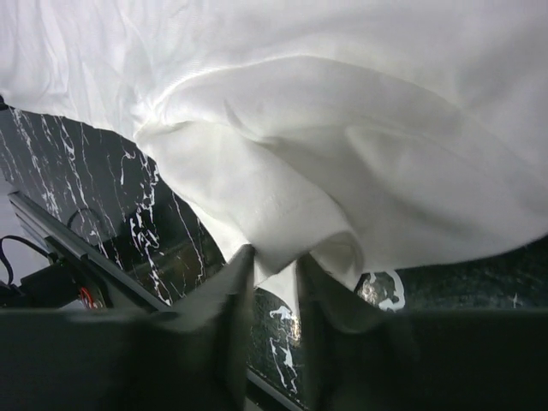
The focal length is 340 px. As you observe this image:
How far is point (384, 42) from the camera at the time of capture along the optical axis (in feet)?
0.354

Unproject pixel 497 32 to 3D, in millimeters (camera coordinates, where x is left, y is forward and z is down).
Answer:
(-59, 89, -48)

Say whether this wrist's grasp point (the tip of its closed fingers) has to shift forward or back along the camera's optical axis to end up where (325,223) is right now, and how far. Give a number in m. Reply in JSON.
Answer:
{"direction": "back", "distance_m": 0.034}

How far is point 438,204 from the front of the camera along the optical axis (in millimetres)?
111

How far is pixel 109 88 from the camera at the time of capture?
0.774 ft

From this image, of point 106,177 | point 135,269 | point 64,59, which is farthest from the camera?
point 135,269

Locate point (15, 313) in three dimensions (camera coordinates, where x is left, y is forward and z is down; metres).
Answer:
(0.027, 0.035, 0.011)

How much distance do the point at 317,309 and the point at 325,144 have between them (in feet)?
0.226

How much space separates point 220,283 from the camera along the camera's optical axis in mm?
99

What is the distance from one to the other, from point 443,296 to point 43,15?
1.100ft

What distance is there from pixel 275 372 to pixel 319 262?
148 mm

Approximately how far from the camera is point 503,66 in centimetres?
9.1

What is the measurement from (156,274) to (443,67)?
0.289m

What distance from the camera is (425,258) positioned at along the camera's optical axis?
12.4 centimetres

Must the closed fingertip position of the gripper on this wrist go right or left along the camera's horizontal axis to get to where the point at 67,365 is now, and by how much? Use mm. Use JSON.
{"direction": "left", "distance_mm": 18}

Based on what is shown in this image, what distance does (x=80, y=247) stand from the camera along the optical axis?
46.0 cm

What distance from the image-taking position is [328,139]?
0.127 m

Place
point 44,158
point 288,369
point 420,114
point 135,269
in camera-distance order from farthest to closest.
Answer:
point 44,158 > point 135,269 > point 288,369 > point 420,114

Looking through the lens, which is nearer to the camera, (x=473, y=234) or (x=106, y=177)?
(x=473, y=234)

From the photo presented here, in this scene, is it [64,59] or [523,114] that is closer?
[523,114]

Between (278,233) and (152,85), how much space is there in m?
0.135

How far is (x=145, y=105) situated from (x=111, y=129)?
0.068 metres

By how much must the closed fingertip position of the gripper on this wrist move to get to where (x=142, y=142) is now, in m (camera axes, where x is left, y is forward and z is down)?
(0.081, 0.057, -0.060)

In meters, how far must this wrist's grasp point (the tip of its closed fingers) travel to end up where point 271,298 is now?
0.068

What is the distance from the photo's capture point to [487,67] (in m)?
0.093

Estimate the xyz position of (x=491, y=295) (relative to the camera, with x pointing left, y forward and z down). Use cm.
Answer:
(-7.6, 11.8, 3.1)

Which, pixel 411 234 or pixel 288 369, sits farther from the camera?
pixel 288 369
